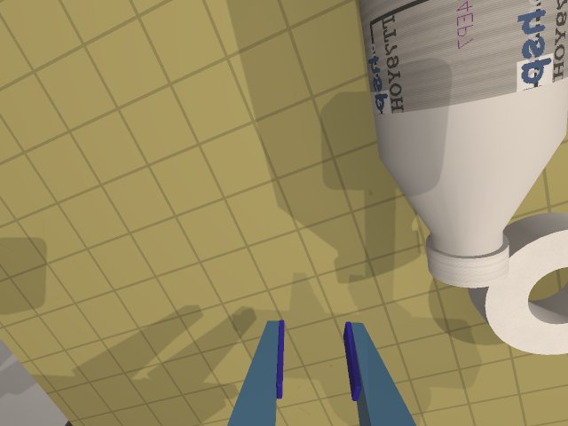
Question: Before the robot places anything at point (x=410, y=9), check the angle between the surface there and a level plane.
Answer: Approximately 41°

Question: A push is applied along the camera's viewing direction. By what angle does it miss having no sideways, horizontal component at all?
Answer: Approximately 21°

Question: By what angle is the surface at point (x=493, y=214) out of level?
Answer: Approximately 26°

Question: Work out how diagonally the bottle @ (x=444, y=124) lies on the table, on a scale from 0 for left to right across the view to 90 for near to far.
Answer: Approximately 77°

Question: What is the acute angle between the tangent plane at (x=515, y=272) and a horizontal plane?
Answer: Approximately 0°

